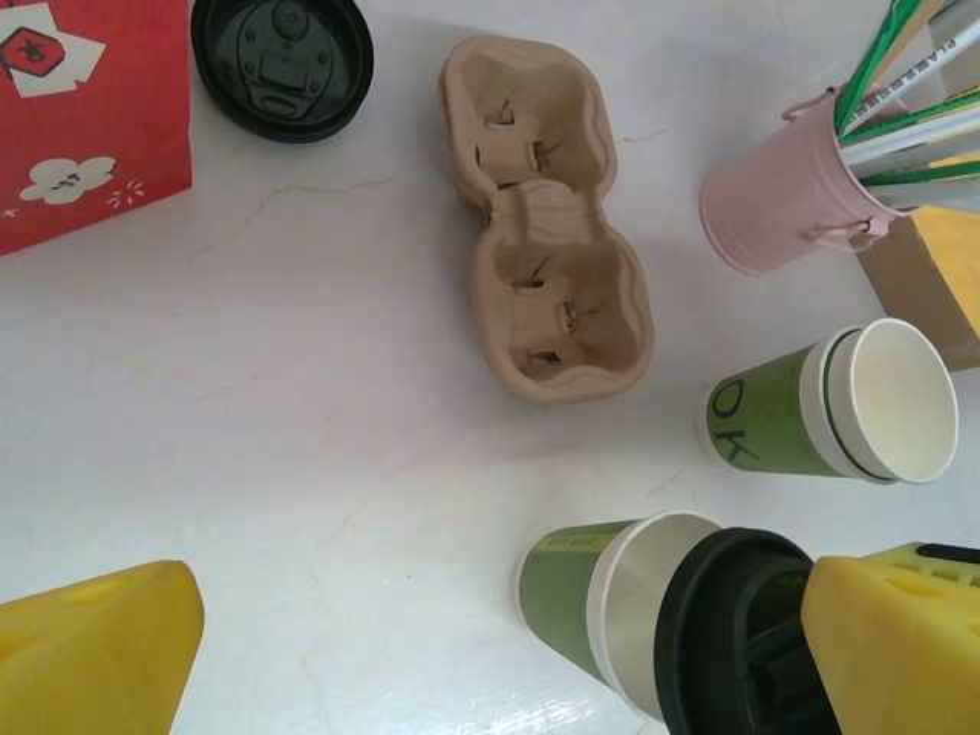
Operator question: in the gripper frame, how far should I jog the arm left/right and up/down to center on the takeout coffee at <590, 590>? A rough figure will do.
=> right 2 in, down 5 in
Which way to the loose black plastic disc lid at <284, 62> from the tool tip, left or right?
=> left
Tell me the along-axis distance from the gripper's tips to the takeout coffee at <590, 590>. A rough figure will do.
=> about 5 in
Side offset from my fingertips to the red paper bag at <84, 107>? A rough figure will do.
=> left 6 in
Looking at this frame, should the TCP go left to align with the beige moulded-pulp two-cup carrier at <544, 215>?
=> no
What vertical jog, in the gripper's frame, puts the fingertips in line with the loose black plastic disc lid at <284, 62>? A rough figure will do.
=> up 3 in
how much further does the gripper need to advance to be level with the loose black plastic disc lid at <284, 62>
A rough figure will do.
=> about 12 in
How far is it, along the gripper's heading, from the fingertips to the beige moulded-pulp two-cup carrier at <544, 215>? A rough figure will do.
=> about 11 in
